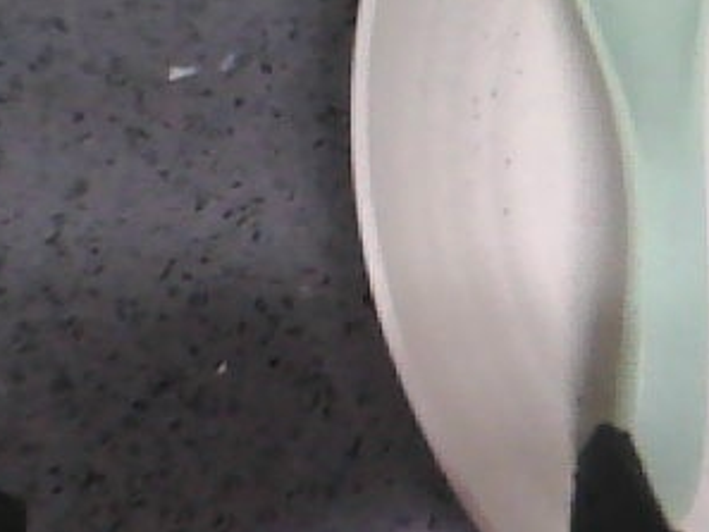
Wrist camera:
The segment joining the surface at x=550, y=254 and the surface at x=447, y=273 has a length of 0.03 m.
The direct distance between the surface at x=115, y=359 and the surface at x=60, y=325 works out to 0.01 m.
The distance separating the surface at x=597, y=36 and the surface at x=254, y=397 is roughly 0.09 m.
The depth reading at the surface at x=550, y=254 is 0.23 m.
